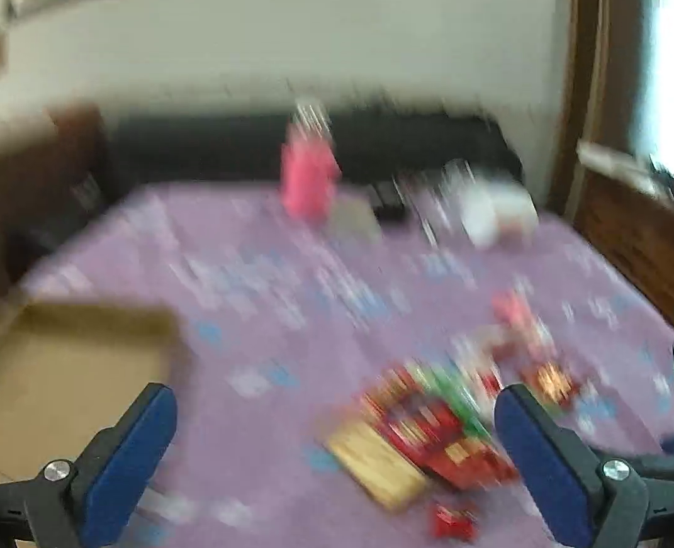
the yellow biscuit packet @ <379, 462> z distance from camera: 24.9 centimeters.
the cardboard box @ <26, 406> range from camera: 24.5 centimeters.
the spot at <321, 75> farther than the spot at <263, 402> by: 129.2 centimeters.
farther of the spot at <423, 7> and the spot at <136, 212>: The spot at <423, 7>.
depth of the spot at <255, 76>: 158.7 centimeters.
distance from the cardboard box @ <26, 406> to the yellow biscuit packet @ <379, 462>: 30.4 centimeters.
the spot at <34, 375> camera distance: 27.9 centimeters.
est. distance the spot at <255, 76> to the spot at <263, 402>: 166.4 centimeters.
